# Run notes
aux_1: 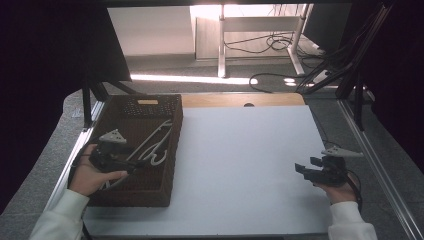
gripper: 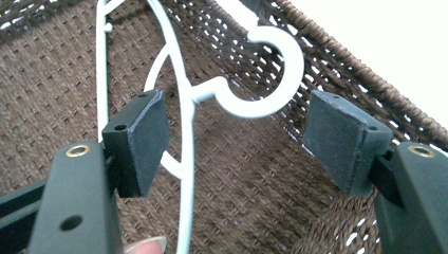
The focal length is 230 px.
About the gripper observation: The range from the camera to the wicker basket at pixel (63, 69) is 0.241 m.
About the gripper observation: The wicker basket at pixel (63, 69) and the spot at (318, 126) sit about 0.262 m from each other.
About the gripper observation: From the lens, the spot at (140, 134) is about 0.083 m away.
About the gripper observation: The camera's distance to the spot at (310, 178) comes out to 0.222 m.
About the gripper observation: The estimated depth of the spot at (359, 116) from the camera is 0.083 m.
